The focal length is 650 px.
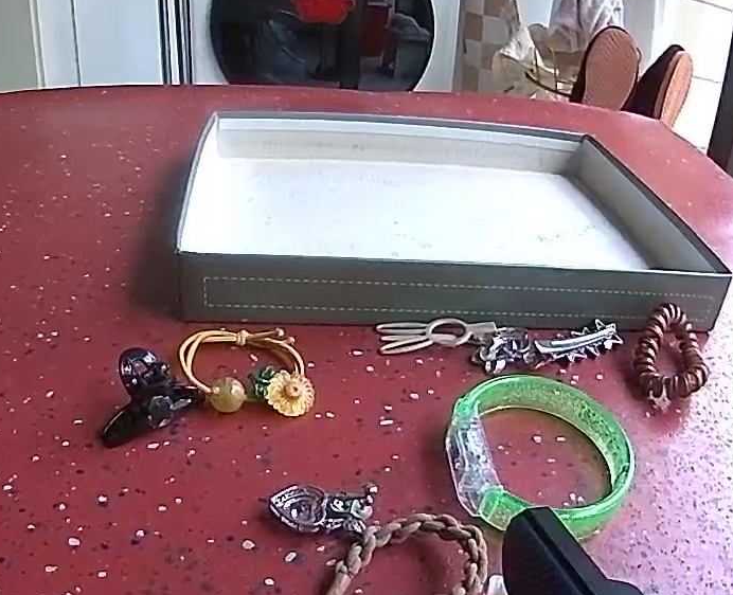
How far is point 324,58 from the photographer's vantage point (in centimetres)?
140.0

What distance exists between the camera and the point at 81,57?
131.9cm

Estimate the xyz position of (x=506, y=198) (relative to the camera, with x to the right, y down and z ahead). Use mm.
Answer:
(98, -68, 443)

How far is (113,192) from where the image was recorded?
16.07 inches

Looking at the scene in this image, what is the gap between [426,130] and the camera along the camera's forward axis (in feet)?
1.56

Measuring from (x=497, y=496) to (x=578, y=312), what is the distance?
13.8cm

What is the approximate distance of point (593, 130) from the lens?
626 mm

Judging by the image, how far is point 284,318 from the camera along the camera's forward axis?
0.984 ft

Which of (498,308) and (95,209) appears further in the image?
(95,209)

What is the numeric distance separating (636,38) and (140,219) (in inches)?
49.16

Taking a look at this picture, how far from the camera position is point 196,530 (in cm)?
19.9

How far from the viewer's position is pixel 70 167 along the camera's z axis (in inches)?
17.35

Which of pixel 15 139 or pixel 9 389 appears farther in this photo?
pixel 15 139

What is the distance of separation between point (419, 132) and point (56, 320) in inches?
11.78

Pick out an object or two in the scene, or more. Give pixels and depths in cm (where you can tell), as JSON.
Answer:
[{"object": "grey tray", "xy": [446, 292], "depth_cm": 30.3}, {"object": "silver brooch", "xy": [318, 507], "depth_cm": 20.7}, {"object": "brown coil bracelet", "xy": [667, 355]}, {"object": "green bangle", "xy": [610, 442]}, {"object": "red speckled table", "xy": [10, 340], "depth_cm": 26.8}, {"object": "yellow flower hair tie", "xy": [255, 376]}]

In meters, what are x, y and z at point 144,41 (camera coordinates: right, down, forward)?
(-0.477, -0.584, 1.332)

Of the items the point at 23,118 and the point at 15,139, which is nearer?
the point at 15,139

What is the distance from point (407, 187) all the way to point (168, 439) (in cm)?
26.4
